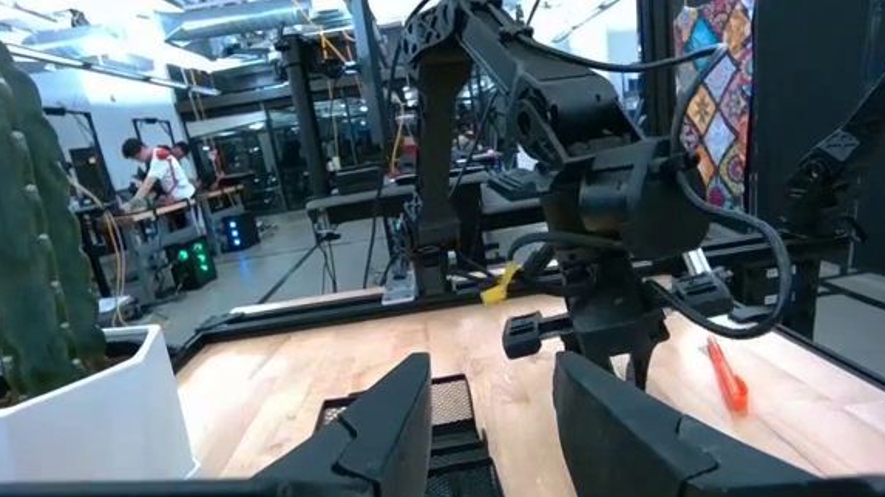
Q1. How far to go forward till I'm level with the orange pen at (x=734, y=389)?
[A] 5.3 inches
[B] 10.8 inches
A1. [B]

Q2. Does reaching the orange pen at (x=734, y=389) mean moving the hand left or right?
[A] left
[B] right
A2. [B]

